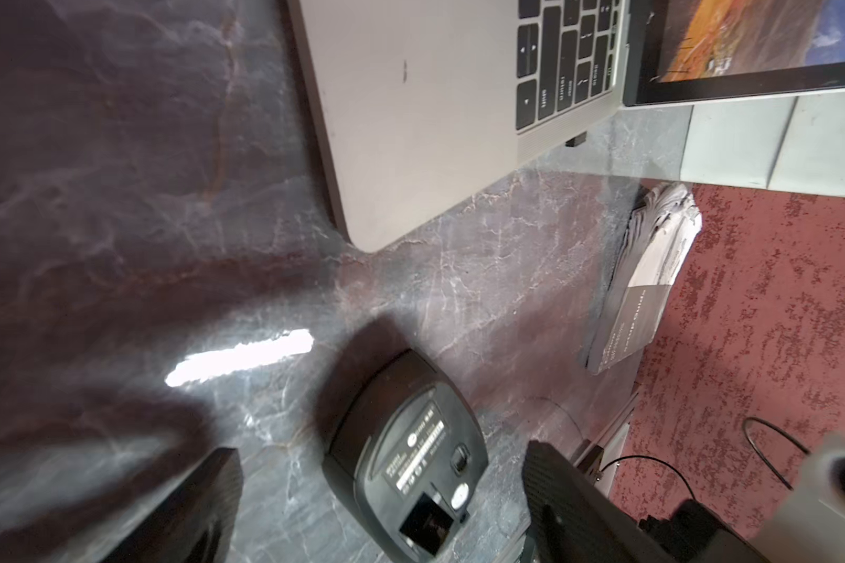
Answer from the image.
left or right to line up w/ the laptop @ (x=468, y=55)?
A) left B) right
B)
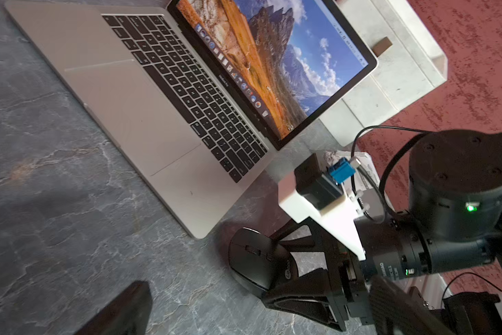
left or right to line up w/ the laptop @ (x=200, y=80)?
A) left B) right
A)
